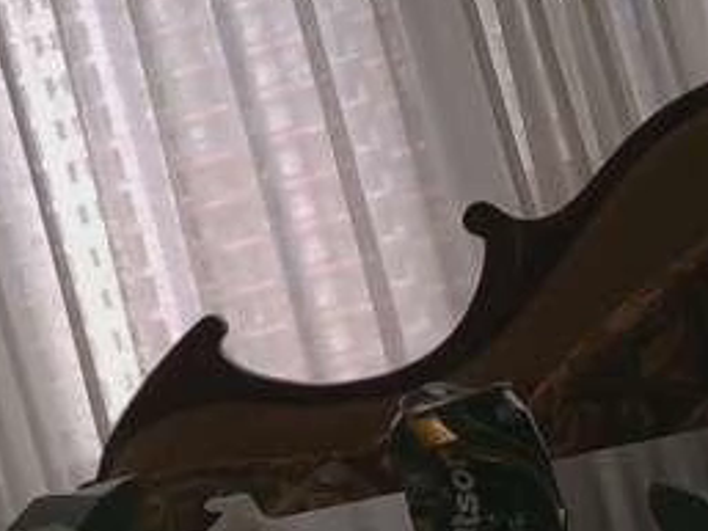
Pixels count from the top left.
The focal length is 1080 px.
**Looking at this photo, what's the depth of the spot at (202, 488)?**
177.7 centimetres.

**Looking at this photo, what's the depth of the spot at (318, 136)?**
255.3 centimetres.

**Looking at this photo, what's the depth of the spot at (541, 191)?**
248.2 centimetres.

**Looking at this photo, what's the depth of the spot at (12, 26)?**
266.4 centimetres.

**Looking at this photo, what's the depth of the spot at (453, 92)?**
249.6 centimetres.

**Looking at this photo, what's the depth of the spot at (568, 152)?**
247.0 centimetres.

